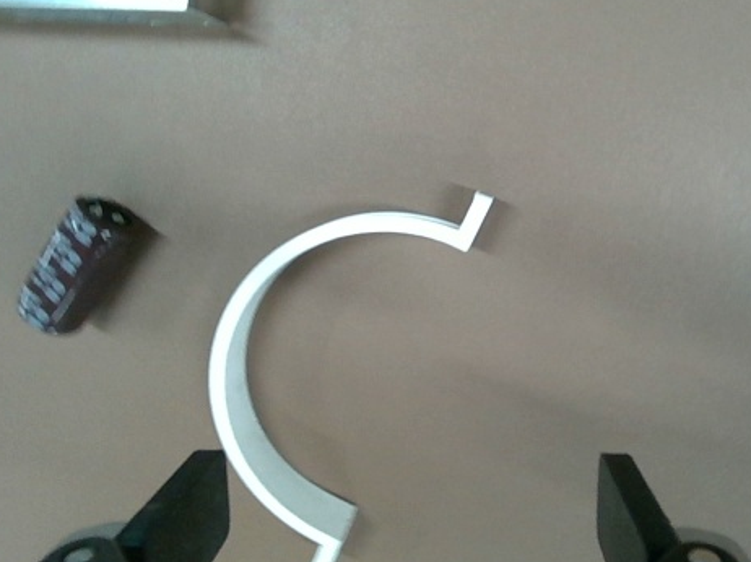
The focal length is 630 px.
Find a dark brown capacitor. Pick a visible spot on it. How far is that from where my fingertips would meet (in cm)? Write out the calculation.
Where the fingertips would meet: at (412, 486), depth ~ 16.4 cm
Dark brown capacitor: at (73, 263), depth ~ 27.9 cm
Ahead = object depth - fingertip depth = 27.9 - 16.4 = 11.5 cm
Right of the fingertips ~ -15.8 cm
Down from the fingertips ~ -5.6 cm
Distance = sqrt(ahead**2 + right**2 + down**2) = sqrt(11.5**2 + (-15.8)**2 + (-5.6)**2) = 20.3 cm
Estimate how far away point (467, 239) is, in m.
0.266
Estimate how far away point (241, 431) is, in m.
0.300
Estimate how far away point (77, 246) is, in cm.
27.7
